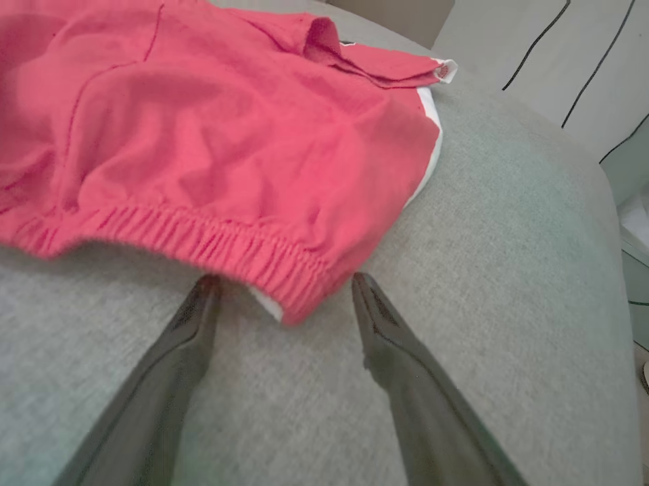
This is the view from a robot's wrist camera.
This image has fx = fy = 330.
the cushion seen at (x=527, y=271) depth from viewpoint: 196mm.
range to pixel (x=520, y=63): 830mm.
lens-to-pixel (x=368, y=418) distance: 99mm.
depth of pixel (x=561, y=421): 138mm.
pixel (x=325, y=350) depth estimate: 106mm.
camera depth of pixel (x=579, y=335): 179mm.
